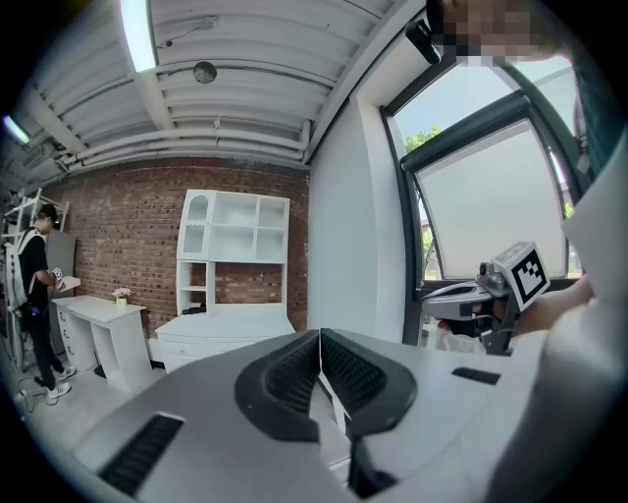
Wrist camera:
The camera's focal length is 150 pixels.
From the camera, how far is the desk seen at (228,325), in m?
about 0.983 metres
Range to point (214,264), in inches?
about 51.1 inches
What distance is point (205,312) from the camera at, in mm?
about 1154 millimetres
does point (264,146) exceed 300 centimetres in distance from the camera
no
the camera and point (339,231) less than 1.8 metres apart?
yes
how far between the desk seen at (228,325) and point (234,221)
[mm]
about 1017 millimetres
